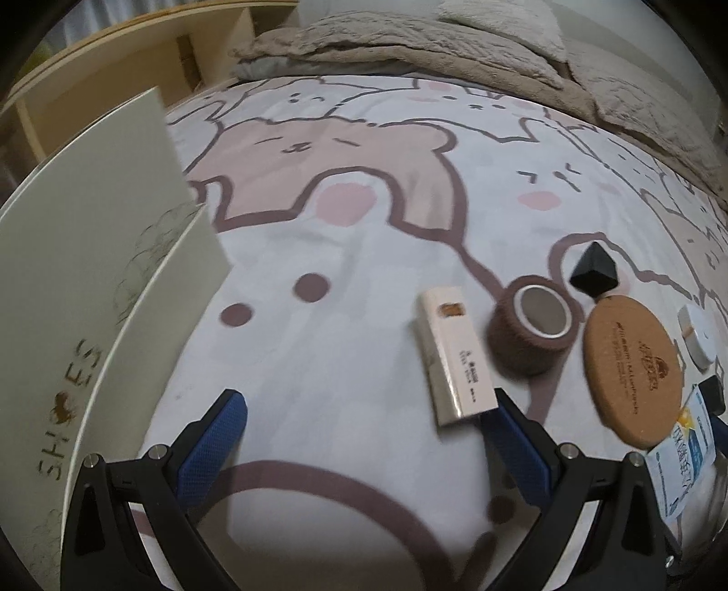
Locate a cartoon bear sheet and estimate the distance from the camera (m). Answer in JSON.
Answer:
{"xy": [345, 150], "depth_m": 0.248}

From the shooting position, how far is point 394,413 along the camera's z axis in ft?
0.356

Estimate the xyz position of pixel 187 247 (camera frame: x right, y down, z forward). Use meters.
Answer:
(-0.086, -0.032, 0.117)

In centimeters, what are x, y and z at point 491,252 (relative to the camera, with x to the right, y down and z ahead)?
(8.1, -3.7, 15.8)

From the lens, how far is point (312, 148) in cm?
25.4

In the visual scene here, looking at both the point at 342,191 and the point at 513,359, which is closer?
the point at 513,359

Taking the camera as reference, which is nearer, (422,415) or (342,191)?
(422,415)

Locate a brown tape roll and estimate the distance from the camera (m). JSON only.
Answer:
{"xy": [532, 328], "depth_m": 0.101}

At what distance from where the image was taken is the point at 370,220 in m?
0.182

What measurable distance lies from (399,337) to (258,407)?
7.2 centimetres

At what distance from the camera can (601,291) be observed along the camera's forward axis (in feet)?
0.412

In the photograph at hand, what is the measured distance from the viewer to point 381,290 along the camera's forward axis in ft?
0.480

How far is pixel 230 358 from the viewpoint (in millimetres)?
126

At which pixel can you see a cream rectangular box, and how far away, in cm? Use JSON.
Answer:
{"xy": [455, 355], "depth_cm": 10.1}

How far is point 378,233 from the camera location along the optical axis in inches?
6.82

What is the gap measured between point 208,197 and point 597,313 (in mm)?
307

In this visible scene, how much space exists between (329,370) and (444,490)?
2.81 inches

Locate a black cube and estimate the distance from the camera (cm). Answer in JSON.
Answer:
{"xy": [594, 272], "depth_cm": 12.3}

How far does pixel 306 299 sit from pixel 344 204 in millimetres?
88

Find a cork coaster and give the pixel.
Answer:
(632,368)

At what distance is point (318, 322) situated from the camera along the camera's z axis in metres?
0.137

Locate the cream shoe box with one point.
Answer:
[91,282]

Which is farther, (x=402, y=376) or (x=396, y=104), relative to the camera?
(x=396, y=104)
